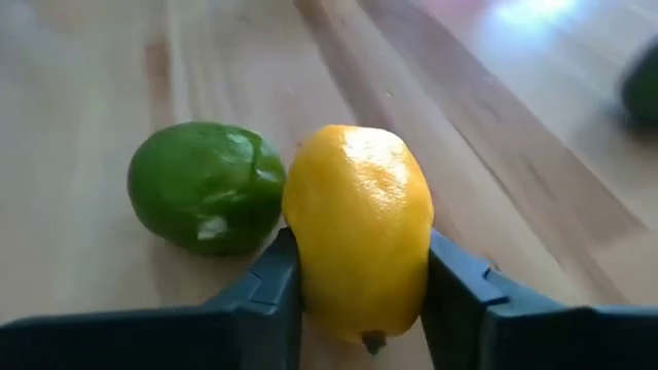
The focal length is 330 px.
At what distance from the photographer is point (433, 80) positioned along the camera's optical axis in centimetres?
18.9

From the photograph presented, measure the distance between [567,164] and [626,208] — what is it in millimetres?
28

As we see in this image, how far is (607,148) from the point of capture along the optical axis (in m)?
0.159

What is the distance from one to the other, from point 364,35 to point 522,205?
5.66 inches

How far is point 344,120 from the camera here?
17.0 centimetres

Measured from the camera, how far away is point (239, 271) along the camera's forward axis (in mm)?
124

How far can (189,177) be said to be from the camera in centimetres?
10.6

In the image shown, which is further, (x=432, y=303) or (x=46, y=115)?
(x=46, y=115)

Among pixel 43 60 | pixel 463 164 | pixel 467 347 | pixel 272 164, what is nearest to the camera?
pixel 467 347

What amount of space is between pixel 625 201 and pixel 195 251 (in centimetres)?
17.5

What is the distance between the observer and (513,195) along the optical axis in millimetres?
143

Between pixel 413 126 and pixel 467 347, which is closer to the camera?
pixel 467 347

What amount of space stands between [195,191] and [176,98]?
0.101 meters

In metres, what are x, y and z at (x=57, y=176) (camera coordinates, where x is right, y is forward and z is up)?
(-0.127, 0.151, 0.005)

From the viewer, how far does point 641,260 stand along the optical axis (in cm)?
12.6

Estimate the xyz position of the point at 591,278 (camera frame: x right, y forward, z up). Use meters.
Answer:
(0.095, 0.122, -0.034)

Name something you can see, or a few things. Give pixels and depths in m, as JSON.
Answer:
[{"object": "green fruit", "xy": [207, 185], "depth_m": 0.106}, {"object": "yellow lemon", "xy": [357, 226], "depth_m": 0.081}]

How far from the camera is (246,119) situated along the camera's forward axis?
0.562 feet
